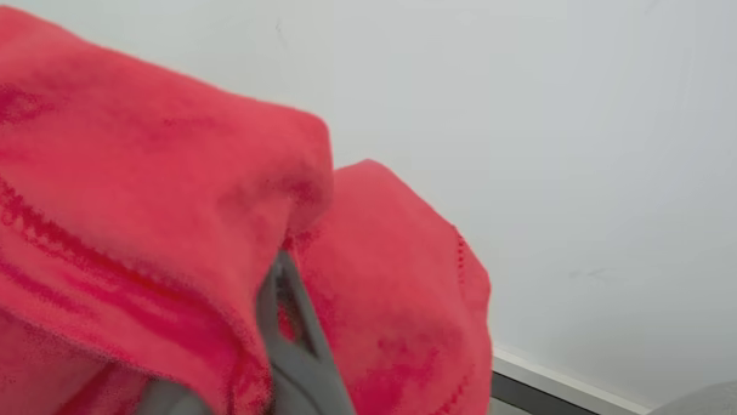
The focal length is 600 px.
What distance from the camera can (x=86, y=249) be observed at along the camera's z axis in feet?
0.27

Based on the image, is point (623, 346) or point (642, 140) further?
point (623, 346)

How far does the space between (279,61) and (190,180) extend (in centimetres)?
59.2

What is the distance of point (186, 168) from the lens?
94 millimetres

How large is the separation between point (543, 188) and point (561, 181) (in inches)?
0.72

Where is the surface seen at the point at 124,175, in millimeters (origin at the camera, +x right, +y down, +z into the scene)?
(-39, -5, 89)

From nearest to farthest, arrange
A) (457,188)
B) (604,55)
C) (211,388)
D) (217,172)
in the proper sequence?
(211,388)
(217,172)
(604,55)
(457,188)

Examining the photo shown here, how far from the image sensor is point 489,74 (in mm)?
598

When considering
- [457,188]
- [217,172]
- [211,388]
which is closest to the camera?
[211,388]

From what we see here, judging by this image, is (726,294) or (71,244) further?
(726,294)

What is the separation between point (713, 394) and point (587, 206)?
24.1 centimetres

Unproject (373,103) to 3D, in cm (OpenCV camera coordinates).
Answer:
(0.2, -11.1, 64.9)

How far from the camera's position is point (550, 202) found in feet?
2.09

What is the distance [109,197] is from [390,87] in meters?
0.57

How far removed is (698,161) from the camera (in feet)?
1.90

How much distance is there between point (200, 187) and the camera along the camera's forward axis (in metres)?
0.09

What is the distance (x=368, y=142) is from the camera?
26.43 inches

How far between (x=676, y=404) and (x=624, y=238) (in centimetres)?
22.3

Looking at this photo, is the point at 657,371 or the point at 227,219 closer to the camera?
the point at 227,219

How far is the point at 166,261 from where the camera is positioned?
0.08 metres

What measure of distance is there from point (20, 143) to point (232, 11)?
60.4 centimetres

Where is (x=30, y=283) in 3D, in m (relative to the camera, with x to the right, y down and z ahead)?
(-0.050, 0.011, 0.080)

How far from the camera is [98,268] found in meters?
0.08
